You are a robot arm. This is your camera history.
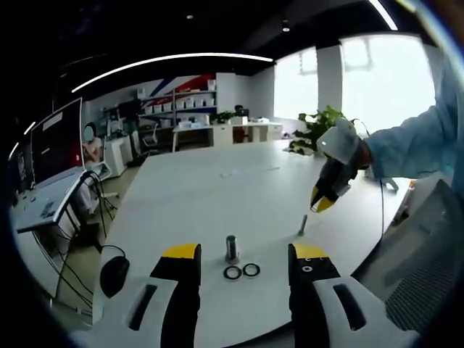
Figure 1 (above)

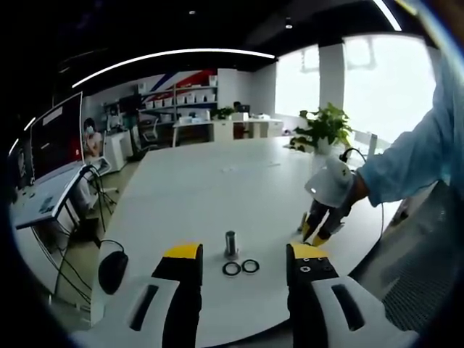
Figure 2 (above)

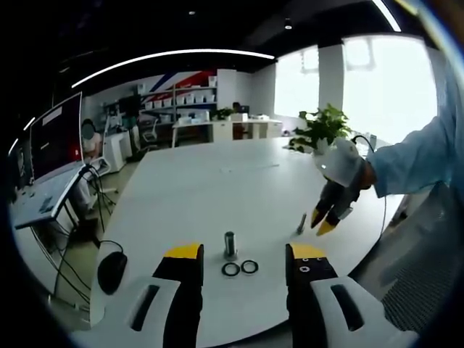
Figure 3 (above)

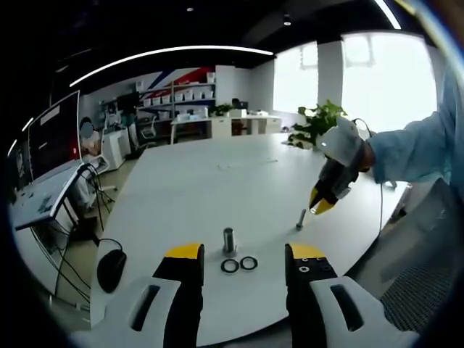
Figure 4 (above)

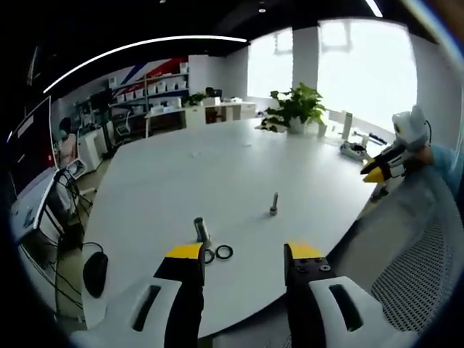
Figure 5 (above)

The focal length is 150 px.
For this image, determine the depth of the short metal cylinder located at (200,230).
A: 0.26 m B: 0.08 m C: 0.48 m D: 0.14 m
A
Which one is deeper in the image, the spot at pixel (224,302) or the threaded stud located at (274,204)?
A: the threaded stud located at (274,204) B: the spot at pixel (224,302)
A
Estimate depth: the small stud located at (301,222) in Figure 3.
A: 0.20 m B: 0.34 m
B
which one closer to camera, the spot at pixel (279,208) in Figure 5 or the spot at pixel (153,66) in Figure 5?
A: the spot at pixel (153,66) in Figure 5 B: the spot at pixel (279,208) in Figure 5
B
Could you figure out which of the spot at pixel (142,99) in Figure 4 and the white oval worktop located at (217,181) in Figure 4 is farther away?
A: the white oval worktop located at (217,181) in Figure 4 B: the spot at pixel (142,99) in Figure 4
B
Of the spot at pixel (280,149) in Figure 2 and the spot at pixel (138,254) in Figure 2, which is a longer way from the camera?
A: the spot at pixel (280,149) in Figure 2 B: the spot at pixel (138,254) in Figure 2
A
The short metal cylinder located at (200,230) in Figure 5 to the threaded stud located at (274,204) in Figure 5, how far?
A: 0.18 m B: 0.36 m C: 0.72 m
A
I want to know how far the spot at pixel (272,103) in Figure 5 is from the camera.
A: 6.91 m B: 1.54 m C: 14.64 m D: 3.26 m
D
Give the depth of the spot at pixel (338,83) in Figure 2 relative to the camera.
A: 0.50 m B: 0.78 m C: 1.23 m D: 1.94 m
D
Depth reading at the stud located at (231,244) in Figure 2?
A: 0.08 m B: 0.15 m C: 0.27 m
C
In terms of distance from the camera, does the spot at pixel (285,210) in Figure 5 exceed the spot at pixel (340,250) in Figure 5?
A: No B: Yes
B
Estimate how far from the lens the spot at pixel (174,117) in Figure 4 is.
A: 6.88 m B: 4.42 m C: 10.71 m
B
